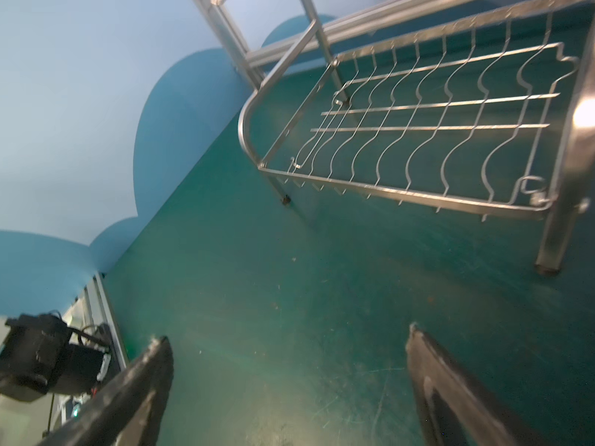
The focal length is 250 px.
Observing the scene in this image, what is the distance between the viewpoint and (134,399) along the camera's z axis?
7.0 centimetres

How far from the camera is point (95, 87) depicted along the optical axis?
0.534 meters

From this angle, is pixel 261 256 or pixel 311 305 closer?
pixel 311 305

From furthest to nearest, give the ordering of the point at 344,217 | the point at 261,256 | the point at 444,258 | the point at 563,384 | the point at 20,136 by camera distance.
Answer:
the point at 20,136 > the point at 261,256 > the point at 344,217 > the point at 444,258 > the point at 563,384

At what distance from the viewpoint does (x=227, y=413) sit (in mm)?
284

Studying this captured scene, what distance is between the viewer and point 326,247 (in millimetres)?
337

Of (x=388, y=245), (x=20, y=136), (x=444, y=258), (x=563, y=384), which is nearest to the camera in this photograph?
(x=563, y=384)

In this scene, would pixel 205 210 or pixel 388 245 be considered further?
pixel 205 210

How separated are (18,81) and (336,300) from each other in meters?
0.716

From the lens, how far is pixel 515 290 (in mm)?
224

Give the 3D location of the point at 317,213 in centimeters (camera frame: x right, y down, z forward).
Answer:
(2.8, -1.5, 37.6)

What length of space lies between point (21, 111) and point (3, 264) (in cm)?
31.3

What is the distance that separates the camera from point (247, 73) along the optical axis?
2.512ft

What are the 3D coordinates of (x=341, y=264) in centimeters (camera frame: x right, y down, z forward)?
(5.3, 4.6, 31.3)

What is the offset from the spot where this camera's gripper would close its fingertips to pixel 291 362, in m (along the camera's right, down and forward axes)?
(-0.002, 0.095, 0.182)

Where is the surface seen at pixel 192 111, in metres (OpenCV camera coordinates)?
(-0.306, -0.304, 0.694)

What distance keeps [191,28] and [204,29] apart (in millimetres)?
39

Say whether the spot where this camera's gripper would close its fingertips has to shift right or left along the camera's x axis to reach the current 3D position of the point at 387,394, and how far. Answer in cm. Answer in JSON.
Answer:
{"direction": "right", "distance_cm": 8.2}

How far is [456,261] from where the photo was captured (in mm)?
256

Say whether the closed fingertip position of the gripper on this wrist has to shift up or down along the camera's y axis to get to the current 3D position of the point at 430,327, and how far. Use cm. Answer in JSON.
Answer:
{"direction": "down", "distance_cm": 4.2}

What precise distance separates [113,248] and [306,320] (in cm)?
61.7

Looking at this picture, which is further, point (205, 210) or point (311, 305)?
point (205, 210)

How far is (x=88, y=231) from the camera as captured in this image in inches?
23.54

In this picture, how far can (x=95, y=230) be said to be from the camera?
0.608 m

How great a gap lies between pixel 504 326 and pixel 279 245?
0.256 m

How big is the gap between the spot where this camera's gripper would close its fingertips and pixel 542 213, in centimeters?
18.4

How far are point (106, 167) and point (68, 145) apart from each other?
0.083m
